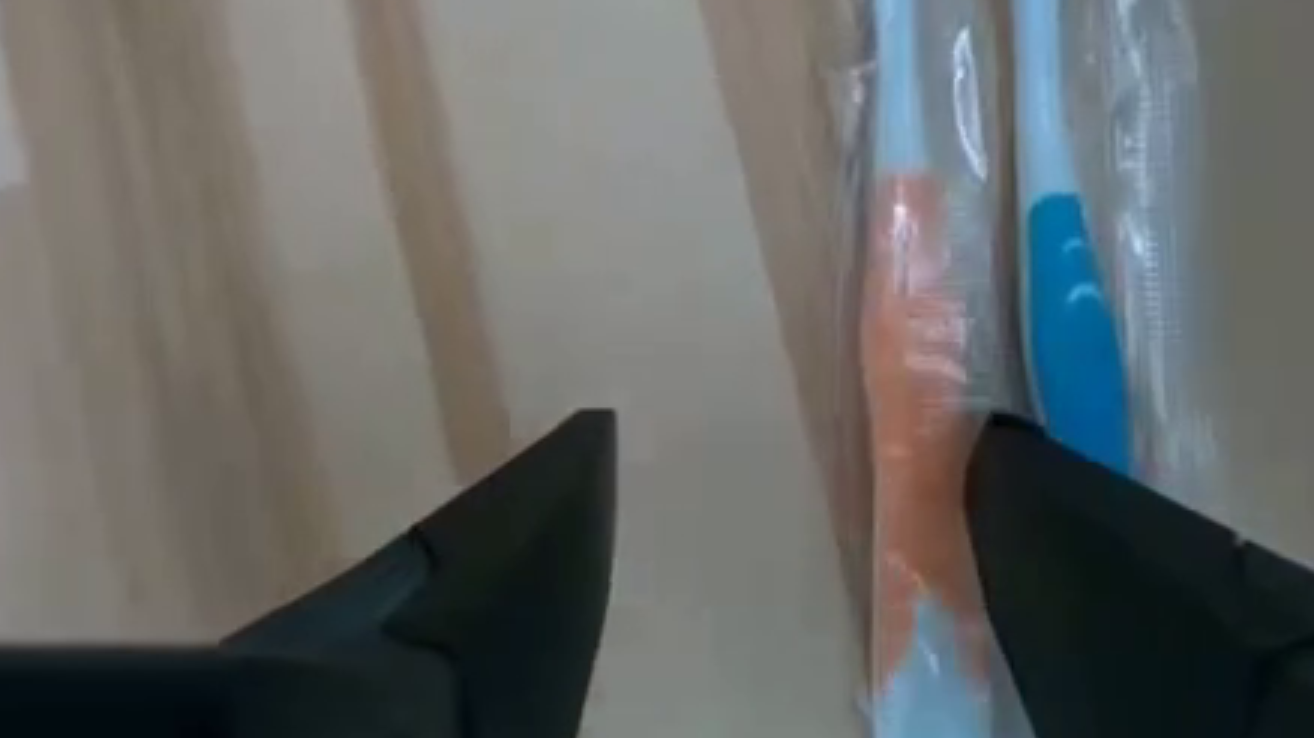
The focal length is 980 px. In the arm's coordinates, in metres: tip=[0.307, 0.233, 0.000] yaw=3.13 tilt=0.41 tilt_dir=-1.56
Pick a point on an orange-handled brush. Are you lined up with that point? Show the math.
Orange-handled brush: pixel (898, 310)
Going straight down, the gripper lands at: (788, 441)
Offset right in the picture ≈ 0.014 m
Offset up in the picture ≈ 0.016 m
Picture right, in the arm's axes = (cos(yaw), sin(yaw)) = (cos(3.13), sin(3.13)) = (-1.000, 0.012)
Picture up, in the arm's axes = (-sin(yaw), cos(yaw)) = (-0.012, -1.000)
Move = offset right × picture right + offset up × picture up = 0.014 × (-1.000, 0.012) + 0.016 × (-0.012, -1.000) = (-0.014, -0.016) m
New position = tip + move = (0.307, 0.233) + (-0.014, -0.016) = (0.293, 0.217) m
Length of the move = √((-0.014)² + (-0.016)²) = 0.021 m
Lined up (within 0.02 m)? 0.021 ≥ 0.02, so no
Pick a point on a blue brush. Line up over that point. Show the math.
Blue brush: pixel (1069, 313)
Going straight down, the gripper lands at: (788, 441)
Offset right in the picture ≈ 0.034 m
Offset up in the picture ≈ 0.016 m
Picture right, in the arm's axes = (cos(yaw), sin(yaw)) = (cos(3.13), sin(3.13)) = (-1.000, 0.012)
Picture up, in the arm's axes = (-sin(yaw), cos(yaw)) = (-0.012, -1.000)
Move = offset right × picture right + offset up × picture up = 0.034 × (-1.000, 0.012) + 0.016 × (-0.012, -1.000) = (-0.034, -0.016) m
New position = tip + move = (0.307, 0.233) + (-0.034, -0.016) = (0.273, 0.217) m
Length of the move = √((-0.034)² + (-0.016)²) = 0.038 m
Lined up already (within 0.02 m)? 0.038 ≥ 0.02, so no
